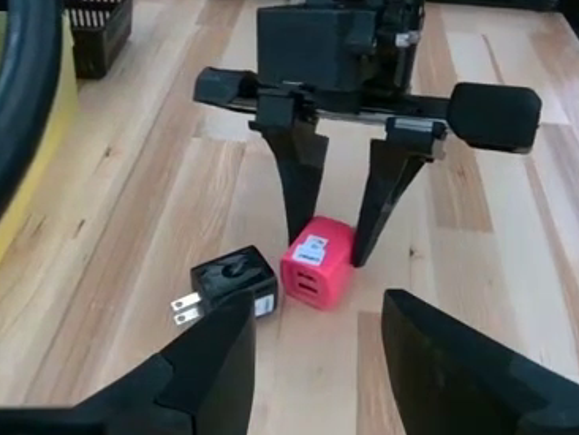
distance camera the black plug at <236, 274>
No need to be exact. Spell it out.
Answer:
twenty-seven centimetres
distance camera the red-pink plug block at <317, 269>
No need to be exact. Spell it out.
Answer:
twenty-seven centimetres
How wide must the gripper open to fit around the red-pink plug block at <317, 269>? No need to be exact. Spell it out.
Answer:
four centimetres
